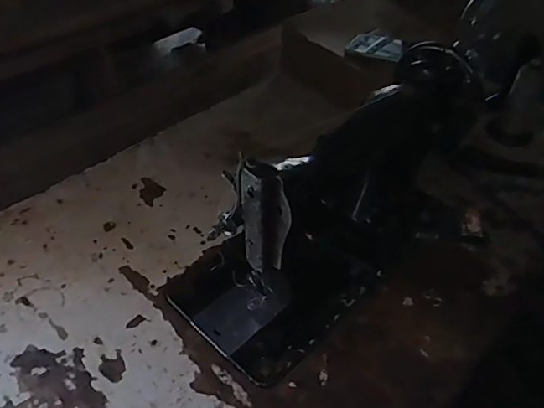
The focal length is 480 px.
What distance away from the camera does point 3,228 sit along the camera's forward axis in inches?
25.33

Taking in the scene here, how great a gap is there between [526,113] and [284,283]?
539mm

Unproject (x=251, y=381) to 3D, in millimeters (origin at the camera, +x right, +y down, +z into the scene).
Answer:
(-20, 184, 499)

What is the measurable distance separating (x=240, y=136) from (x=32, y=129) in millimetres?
329

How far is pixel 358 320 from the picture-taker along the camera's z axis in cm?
54.5

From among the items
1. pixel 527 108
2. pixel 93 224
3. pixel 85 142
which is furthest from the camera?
pixel 85 142

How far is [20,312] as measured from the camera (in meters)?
0.559

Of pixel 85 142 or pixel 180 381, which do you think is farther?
pixel 85 142

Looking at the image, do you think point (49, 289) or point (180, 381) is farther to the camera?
point (49, 289)

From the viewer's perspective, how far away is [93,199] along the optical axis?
2.231ft

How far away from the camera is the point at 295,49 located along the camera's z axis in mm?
836

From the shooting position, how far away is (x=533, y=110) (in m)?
0.783

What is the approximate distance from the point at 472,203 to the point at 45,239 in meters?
0.572

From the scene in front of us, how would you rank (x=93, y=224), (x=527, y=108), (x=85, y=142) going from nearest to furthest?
(x=93, y=224)
(x=527, y=108)
(x=85, y=142)

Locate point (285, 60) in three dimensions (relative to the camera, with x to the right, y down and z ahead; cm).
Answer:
(2.6, -26.1, 87.4)

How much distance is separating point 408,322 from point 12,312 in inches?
17.46

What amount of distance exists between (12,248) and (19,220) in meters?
0.045

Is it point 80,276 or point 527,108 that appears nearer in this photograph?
point 80,276

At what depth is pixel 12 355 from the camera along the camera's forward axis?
52.5 cm

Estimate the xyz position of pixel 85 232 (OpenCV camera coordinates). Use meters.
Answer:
(-0.234, 0.036, 0.640)

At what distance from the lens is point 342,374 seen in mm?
501

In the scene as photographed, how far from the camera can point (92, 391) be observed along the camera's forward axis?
0.496m

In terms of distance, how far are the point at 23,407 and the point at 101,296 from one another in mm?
131
